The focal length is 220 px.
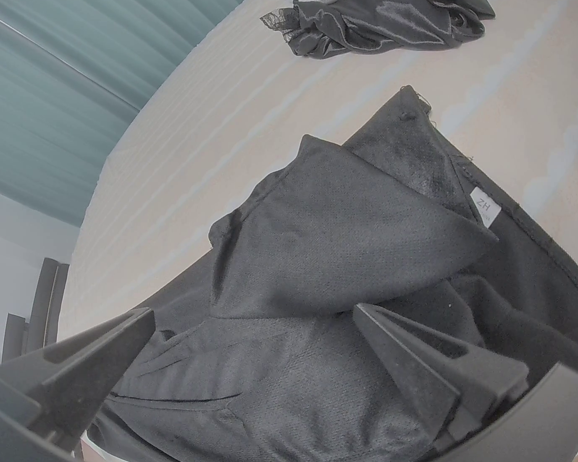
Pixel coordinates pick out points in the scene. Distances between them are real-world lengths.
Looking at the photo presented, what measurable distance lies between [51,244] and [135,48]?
201.5 cm

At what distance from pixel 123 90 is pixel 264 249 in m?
1.64

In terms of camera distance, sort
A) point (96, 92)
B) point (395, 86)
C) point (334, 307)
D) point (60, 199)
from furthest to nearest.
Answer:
point (60, 199) → point (96, 92) → point (395, 86) → point (334, 307)

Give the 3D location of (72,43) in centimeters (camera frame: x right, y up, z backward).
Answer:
(-124.5, 109.7, -57.8)

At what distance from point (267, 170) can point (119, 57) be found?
5.020 ft

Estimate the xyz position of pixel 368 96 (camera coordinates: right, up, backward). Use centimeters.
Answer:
(7.6, 11.6, -17.1)

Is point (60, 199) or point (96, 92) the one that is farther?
point (60, 199)

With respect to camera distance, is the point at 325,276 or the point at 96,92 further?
the point at 96,92

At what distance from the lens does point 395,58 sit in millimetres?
165

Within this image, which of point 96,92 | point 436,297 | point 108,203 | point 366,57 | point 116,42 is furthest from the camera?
point 96,92

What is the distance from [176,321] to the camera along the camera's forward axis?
193mm

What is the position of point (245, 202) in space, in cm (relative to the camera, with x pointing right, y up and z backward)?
(-3.9, 2.5, -19.5)

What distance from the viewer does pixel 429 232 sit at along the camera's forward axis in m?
0.11

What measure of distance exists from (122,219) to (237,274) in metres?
0.43

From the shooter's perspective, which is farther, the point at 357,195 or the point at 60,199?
the point at 60,199

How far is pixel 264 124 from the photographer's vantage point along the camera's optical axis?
0.24m

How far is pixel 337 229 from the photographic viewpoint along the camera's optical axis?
13.8cm

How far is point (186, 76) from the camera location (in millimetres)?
584

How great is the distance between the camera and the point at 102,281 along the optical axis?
374 mm

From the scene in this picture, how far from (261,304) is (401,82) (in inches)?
8.40

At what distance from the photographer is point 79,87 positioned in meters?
0.80

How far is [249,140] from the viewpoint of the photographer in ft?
0.79

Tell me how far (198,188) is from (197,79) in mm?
433
